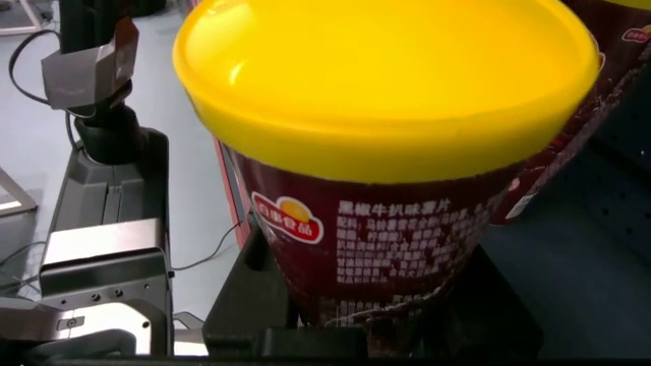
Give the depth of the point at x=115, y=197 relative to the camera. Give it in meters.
Roughly 0.498 meters from the viewpoint.
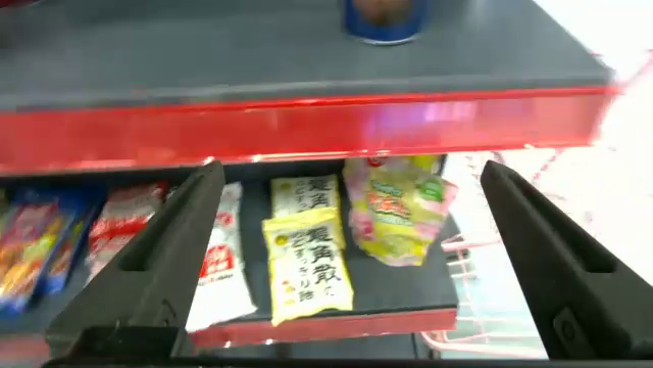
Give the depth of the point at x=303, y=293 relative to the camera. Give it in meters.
Roughly 0.483 meters from the viewpoint.
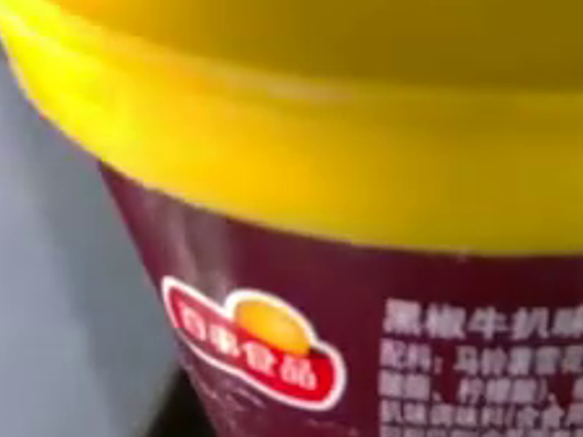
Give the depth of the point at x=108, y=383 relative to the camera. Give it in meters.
Roughly 0.329 meters from the viewpoint.
